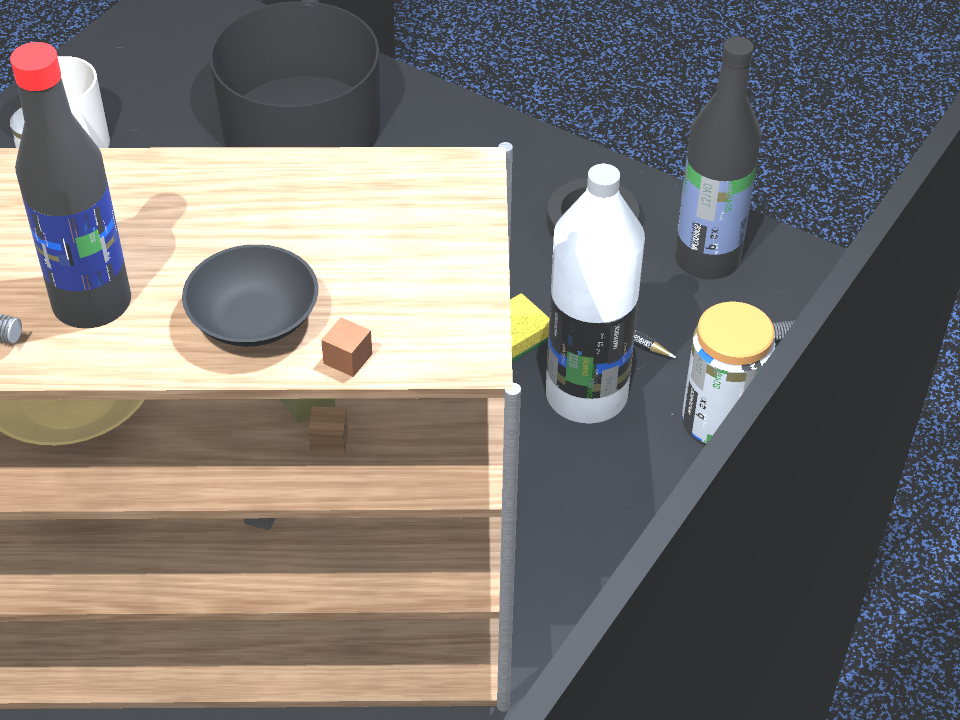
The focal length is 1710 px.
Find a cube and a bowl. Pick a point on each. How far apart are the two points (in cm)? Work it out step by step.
Cube: at (328, 431), depth ≈ 136.3 cm
Bowl: at (250, 294), depth ≈ 129.5 cm
Difference in the image plane ≈ 11.9 cm
Depth difference = 136.3 - 129.5 = 6.8 cm
Total distance = sqrt(difference in the image plane^2 + depth difference^2) = sqrt(11.9^2 + 6.8^2) = 13.7 cm
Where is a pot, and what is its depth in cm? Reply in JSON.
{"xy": [297, 72], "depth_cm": 216.5}
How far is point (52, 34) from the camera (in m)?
3.747
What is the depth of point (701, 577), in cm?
137.3
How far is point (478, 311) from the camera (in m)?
1.290
